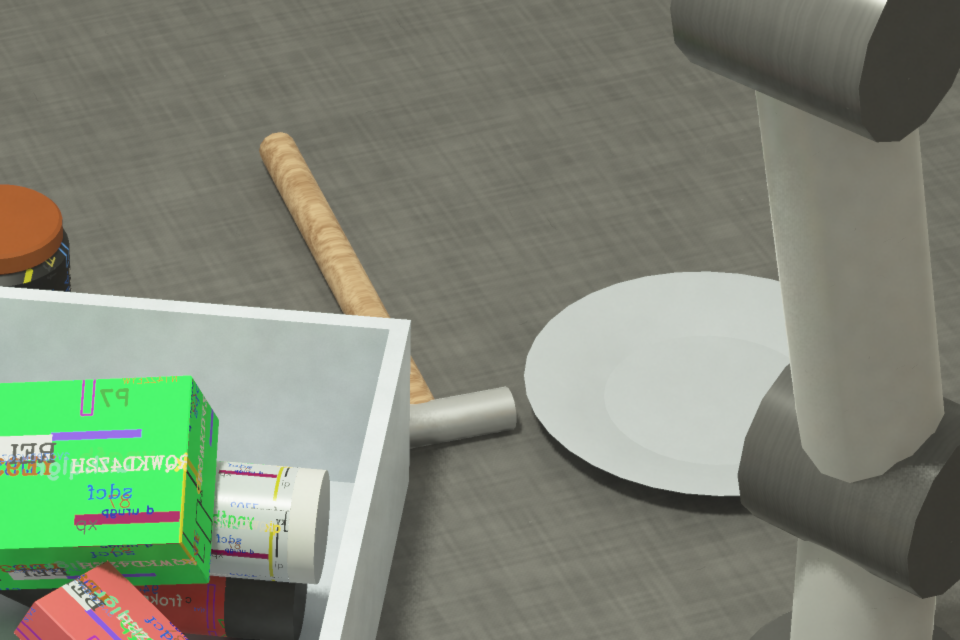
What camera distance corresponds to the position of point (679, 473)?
103.91 inches

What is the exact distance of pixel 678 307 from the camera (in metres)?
2.782

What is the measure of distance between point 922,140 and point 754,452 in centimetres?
66.3

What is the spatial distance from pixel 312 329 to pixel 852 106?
586 mm

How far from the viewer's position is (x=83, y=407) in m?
2.386

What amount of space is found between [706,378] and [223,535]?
16.72 inches

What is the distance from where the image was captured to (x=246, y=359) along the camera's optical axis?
2595 mm

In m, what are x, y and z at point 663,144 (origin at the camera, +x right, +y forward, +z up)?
(0.125, 2.959, 0.120)

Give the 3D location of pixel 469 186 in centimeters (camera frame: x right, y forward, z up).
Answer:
(-0.7, 291.2, 9.0)

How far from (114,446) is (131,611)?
0.302ft

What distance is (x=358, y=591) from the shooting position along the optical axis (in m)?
2.409

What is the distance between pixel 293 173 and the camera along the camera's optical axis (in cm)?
287.6

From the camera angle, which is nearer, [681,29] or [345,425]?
[681,29]

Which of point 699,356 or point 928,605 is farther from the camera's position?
point 699,356

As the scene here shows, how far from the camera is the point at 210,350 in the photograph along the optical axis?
259.4cm

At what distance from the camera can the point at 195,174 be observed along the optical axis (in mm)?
2918

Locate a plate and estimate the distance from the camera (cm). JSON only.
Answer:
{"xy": [661, 376], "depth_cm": 273.3}
